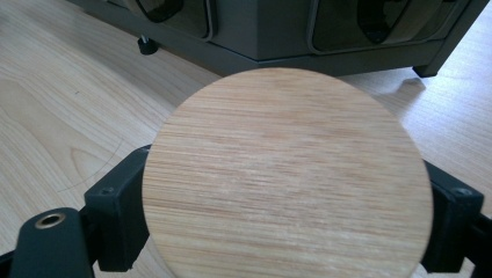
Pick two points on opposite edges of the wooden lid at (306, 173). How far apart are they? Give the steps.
Physical span ≈ 7.3 cm
Edge pixels: (144, 173), (426, 173)
Span in the image = 426 − 144 = 282 px
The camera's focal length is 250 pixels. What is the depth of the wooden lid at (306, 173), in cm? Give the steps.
Depth = focal length × physical span ÷ span in the image = 250 × 7.3 ÷ 282 = 6.5 cm
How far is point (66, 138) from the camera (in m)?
0.206
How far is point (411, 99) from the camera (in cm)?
22.1
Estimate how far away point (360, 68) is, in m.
0.196
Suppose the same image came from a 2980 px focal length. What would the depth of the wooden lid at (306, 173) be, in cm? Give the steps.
Depth = focal length × physical span ÷ span in the image = 2980 × 7.3 ÷ 282 = 77.1 cm
